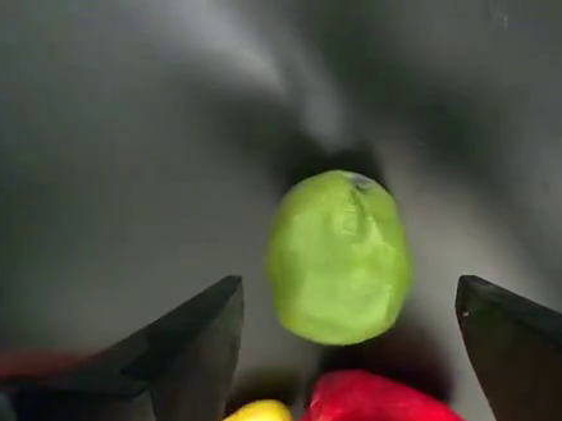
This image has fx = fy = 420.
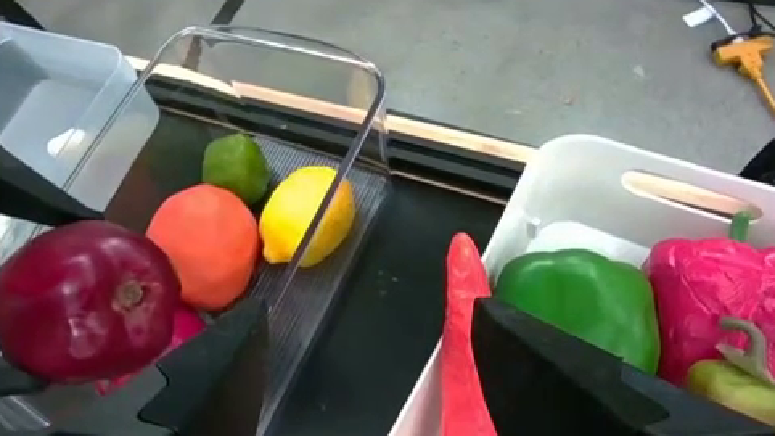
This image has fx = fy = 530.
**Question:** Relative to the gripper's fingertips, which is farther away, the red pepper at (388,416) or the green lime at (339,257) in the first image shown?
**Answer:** the red pepper

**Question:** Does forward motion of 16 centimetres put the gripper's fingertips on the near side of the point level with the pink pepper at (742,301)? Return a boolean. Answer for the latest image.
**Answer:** false

